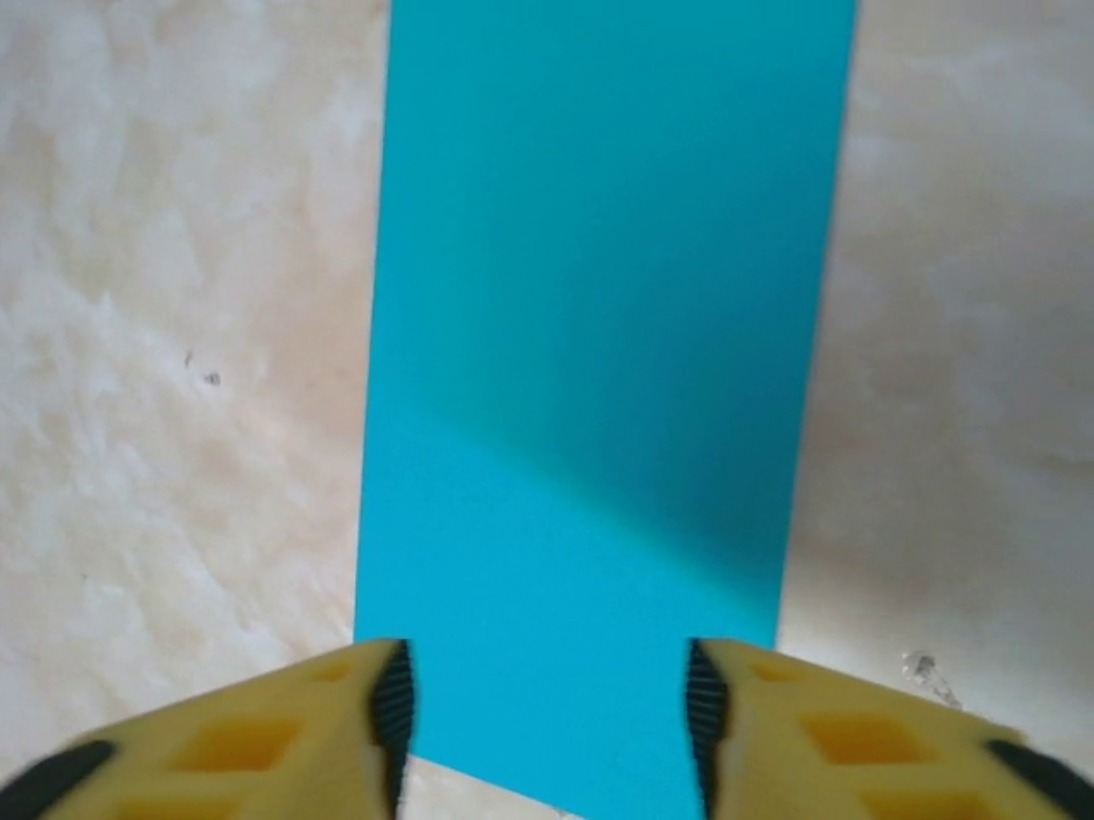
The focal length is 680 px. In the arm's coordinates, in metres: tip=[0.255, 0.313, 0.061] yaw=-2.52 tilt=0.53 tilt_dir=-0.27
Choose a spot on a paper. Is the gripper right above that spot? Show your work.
Paper: at (599, 342)
Where the gripper would land: (635, 573)
Offset right in the picture ~ -0.008 m
Offset up in the picture ~ 0.049 m
Picture right, in the arm's axes = (cos(yaw), sin(yaw)) = (cos(-2.52), sin(-2.52)) = (-0.813, -0.582)
Picture up, in the arm's axes = (-sin(yaw), cos(yaw)) = (0.582, -0.813)
Move = offset right * picture right + offset up * picture up = -0.008 * (-0.813, -0.582) + 0.049 * (0.582, -0.813) = (0.035, -0.035) m
Target = tip + move = (0.255, 0.313) + (0.035, -0.035) = (0.290, 0.278) m
Distance to move = sqrt(0.035**2 + (-0.035)**2) = 0.049 m
Lined up (within 0.02 m)? 0.049 >= 0.02, so no
